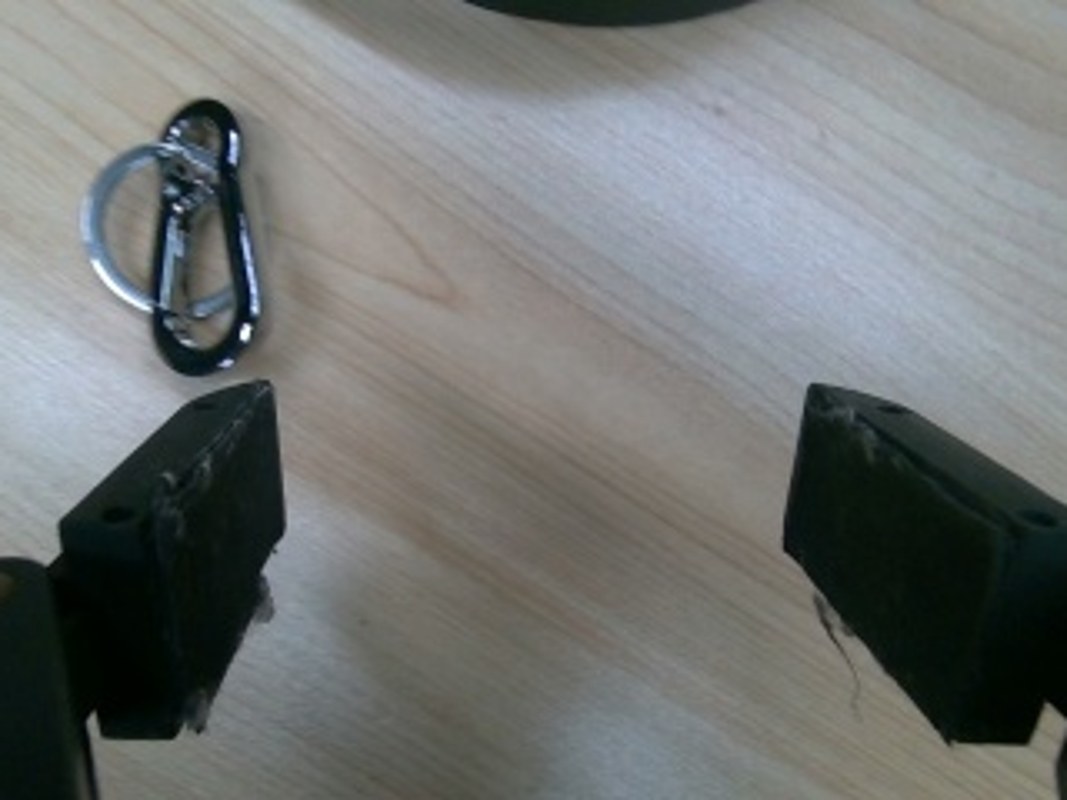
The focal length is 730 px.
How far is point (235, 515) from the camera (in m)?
0.083
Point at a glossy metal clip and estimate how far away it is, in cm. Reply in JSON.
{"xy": [195, 155], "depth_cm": 12.4}
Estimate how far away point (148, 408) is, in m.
0.132
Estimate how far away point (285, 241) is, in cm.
13.2
